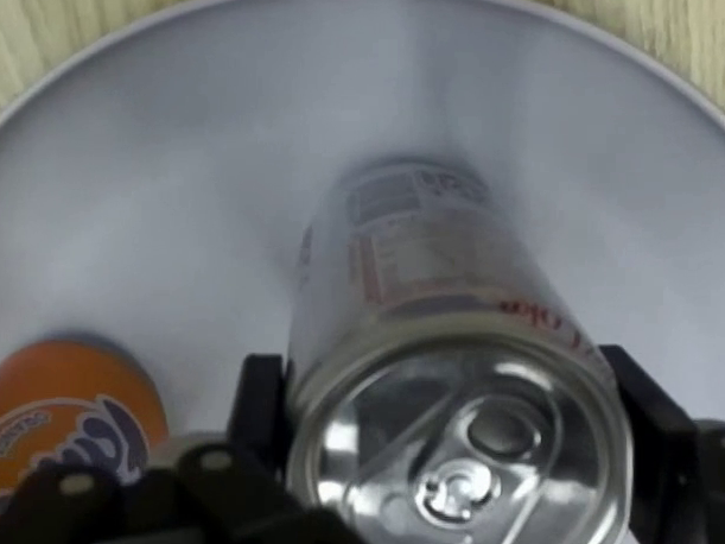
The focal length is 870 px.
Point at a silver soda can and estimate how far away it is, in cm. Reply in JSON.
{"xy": [462, 449], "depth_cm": 13.8}
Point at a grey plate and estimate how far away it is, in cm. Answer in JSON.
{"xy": [119, 217], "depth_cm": 23.4}
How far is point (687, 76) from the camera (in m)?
0.21
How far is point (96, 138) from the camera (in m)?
0.22
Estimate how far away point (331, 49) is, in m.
0.21
